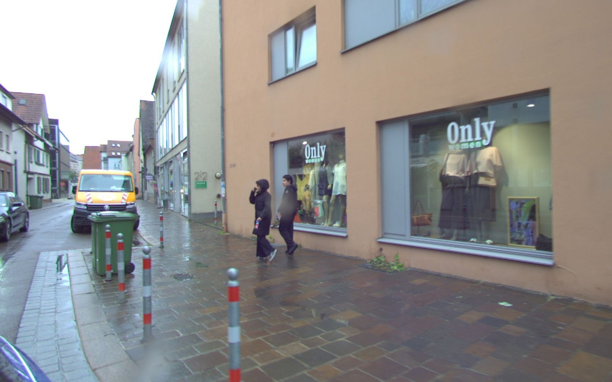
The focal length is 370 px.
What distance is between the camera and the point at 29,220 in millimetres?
14723

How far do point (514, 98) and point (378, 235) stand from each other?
10.6 ft

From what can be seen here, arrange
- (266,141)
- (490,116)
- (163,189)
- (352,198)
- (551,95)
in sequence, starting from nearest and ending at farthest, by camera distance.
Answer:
(551,95) < (490,116) < (352,198) < (266,141) < (163,189)

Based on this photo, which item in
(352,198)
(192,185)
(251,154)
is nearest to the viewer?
(352,198)

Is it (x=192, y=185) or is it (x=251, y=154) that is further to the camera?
(x=192, y=185)

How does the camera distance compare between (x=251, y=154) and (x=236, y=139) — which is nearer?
(x=251, y=154)

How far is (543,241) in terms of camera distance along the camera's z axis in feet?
16.9

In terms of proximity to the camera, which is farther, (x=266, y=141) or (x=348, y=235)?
(x=266, y=141)

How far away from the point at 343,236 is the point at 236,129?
18.2 feet

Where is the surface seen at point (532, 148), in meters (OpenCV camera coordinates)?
(3.47, -0.64, 5.54)

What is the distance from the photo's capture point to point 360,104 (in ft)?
23.8

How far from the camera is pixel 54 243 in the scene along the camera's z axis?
10733 millimetres

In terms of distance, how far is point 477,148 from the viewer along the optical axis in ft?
20.1

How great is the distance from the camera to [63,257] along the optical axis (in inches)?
337

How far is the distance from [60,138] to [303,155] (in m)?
77.3

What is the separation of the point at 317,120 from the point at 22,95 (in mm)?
44107

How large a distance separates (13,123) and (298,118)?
32.3 meters

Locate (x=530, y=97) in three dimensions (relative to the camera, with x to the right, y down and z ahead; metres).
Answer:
(3.49, -1.42, 5.61)

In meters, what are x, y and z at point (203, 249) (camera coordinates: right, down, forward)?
(-4.41, 2.41, 16.09)

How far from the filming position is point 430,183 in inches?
276

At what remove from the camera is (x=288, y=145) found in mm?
9644

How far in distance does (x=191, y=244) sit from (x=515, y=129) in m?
13.5

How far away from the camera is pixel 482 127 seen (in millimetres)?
5502
